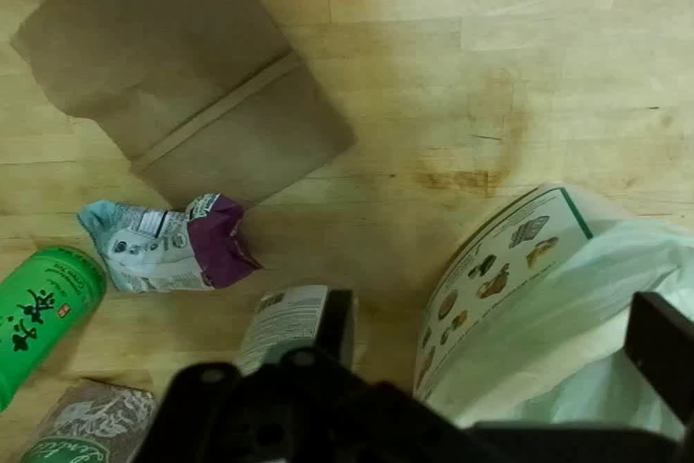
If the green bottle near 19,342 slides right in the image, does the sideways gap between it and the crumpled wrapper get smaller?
yes
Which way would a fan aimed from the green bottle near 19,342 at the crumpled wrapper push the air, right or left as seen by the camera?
right
